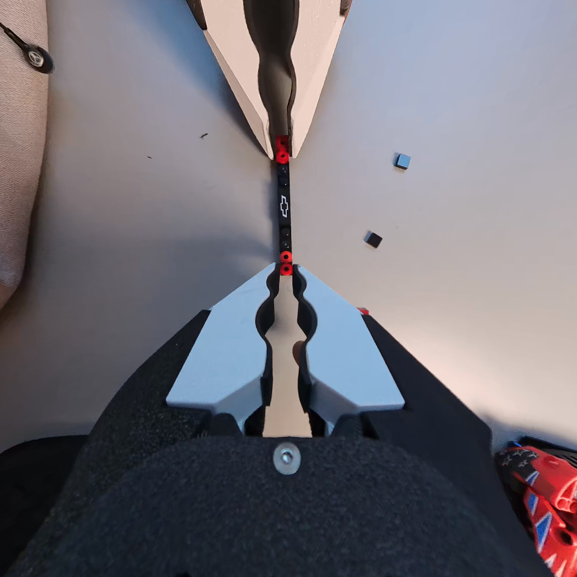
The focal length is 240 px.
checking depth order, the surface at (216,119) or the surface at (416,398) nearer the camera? surface at (416,398)
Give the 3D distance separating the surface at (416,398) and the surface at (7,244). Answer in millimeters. 220
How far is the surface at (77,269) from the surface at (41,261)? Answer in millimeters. 23
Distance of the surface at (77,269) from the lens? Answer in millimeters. 160
